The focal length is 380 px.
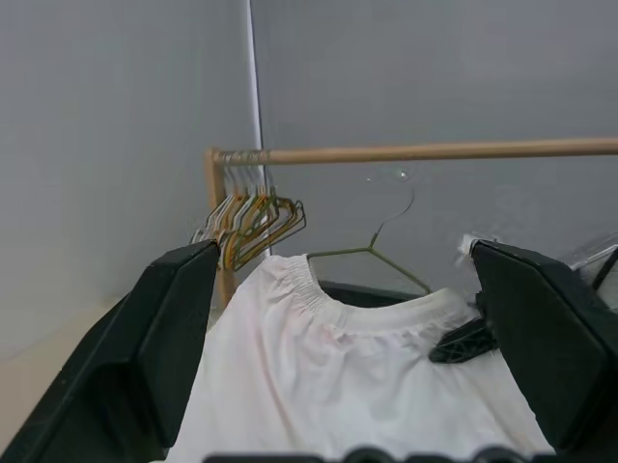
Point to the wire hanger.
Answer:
[386, 260]

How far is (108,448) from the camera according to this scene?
6.1 cm

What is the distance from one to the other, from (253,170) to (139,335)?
2.146 ft

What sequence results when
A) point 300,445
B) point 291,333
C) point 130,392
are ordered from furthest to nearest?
point 291,333, point 300,445, point 130,392

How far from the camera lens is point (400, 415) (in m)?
0.30

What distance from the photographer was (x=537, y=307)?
76 millimetres

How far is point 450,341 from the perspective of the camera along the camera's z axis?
335mm

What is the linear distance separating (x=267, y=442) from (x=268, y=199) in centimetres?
49.0

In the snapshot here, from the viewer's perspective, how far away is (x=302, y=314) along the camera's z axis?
379 millimetres

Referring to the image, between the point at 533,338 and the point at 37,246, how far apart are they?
77.2cm

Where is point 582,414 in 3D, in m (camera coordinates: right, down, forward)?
(0.048, 0.032, 0.065)

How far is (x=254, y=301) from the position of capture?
1.298ft

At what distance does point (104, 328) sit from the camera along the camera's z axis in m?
0.07

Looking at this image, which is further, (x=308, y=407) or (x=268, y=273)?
(x=268, y=273)

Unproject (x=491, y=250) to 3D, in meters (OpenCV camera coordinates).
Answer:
(0.048, 0.004, 0.097)

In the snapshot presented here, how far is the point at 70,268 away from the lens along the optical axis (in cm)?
71.7

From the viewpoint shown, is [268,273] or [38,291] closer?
[268,273]
